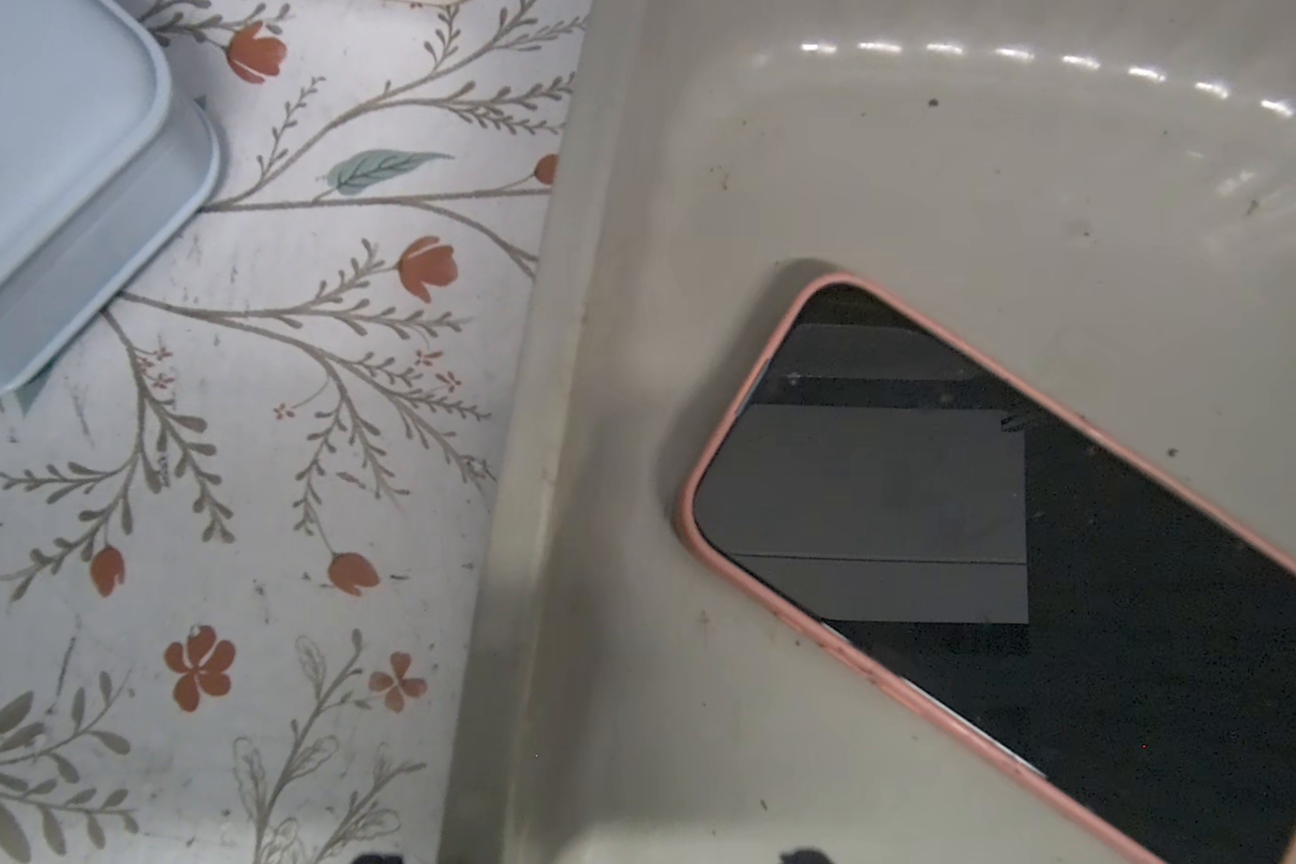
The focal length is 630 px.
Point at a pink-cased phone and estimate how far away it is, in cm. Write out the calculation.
Pixel: (895, 686)
Endpoints: (946, 730), (1134, 454)
Size in pixels = √((1134 − 946)² + (730 − 454)²) = 334 px
Actual size ≈ 7.0 cm
Distance = focal length × actual size / size in pixels = 630 × 7.0 / 334 = 13.2 cm
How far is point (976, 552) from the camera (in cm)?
13.4
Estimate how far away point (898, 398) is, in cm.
13.9
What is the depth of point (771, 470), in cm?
13.9
